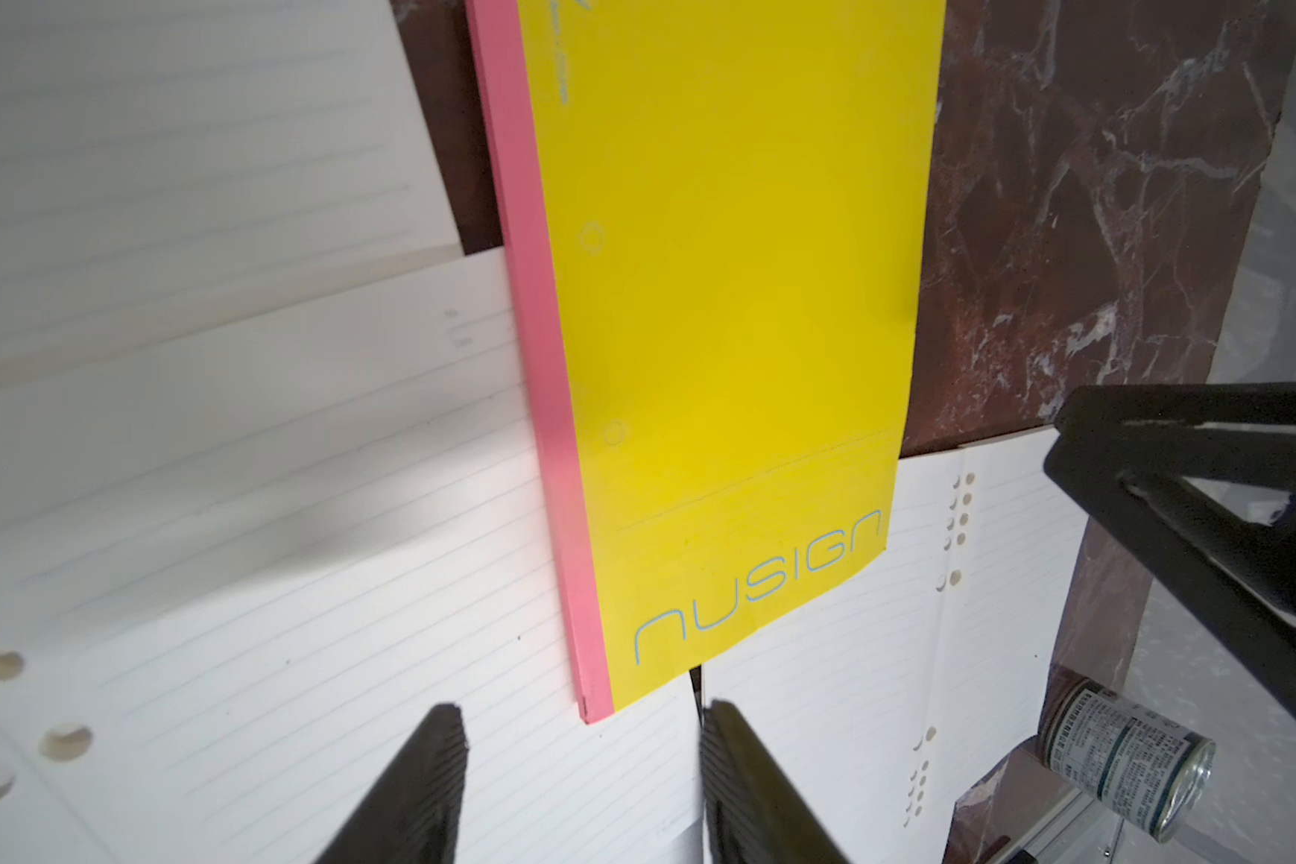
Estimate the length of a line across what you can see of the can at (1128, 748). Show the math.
True span ≈ 6.9 cm
Opposite edges: (1097, 799), (1152, 711)
Apparent span = sqrt((1152 - 1097)^2 + (799 - 711)^2) = 104 px
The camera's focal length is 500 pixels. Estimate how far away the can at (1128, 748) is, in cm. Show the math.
Depth = focal length * true span / apparent span = 500 * 6.9 / 104 = 33.2 cm
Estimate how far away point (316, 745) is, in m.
0.13
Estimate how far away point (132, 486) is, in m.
0.10
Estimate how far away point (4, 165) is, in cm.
8.3
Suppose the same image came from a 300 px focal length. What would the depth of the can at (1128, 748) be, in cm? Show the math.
Depth = focal length * true span / apparent span = 300 * 6.9 / 104 = 19.9 cm
